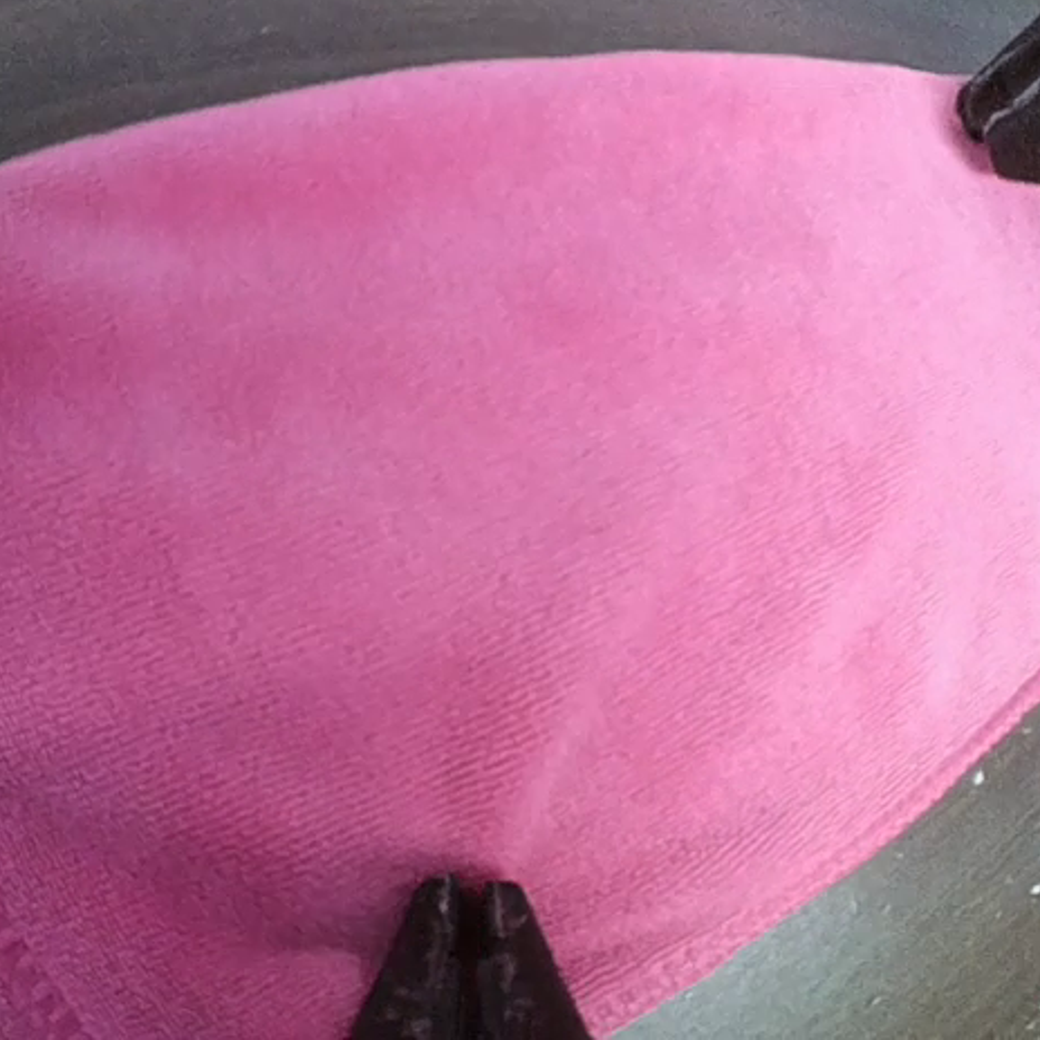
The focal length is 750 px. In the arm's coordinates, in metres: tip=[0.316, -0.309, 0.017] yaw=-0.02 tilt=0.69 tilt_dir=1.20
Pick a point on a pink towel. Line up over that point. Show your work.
Pink towel: at (568, 478)
Going straight down, the gripper lands at: (469, 915)
Gap right in the picture ≈ 0.011 m
Gap up in the picture ≈ 0.059 m
Picture right, in the arm's axes = (cos(yaw), sin(yaw)) = (cos(-0.02), sin(-0.02)) = (1.000, -0.020)
Picture up, in the arm's axes = (-sin(yaw), cos(yaw)) = (0.020, 1.000)
Move = gap right × picture right + gap up × picture up = 0.011 × (1.000, -0.020) + 0.059 × (0.020, 1.000) = (0.012, 0.059) m
Goal = tip + move = (0.316, -0.309) + (0.012, 0.059) = (0.328, -0.250) m
Length of the move = √(0.012² + 0.059²) = 0.060 m
Lined up already (within 0.02 m)? 0.060 ≥ 0.02, so no
